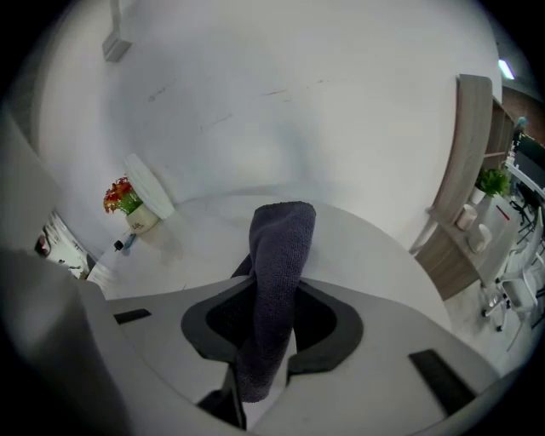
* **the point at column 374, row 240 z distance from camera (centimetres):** 12
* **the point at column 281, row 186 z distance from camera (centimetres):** 35
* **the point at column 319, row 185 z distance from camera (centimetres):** 34
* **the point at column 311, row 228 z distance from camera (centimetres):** 11
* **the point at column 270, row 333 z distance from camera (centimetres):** 8
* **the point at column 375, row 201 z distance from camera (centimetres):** 37
